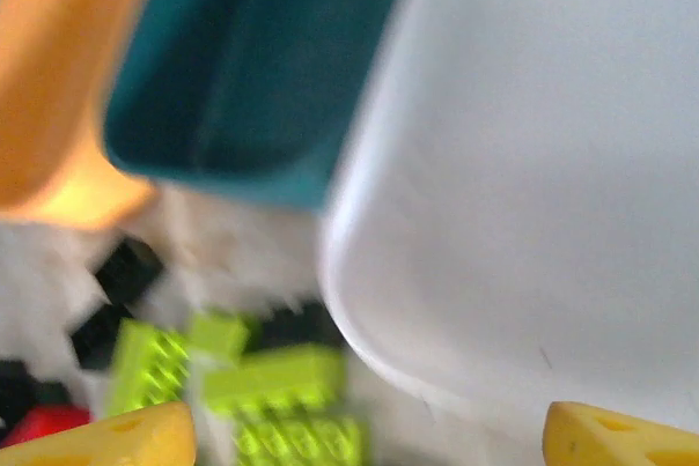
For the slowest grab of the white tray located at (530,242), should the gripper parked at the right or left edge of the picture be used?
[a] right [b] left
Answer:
[b] left
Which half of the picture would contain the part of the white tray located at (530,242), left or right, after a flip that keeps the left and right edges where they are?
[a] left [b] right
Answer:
[b] right
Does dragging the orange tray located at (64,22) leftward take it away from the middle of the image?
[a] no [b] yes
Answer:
[b] yes
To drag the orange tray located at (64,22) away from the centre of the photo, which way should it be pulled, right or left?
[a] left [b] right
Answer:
[a] left
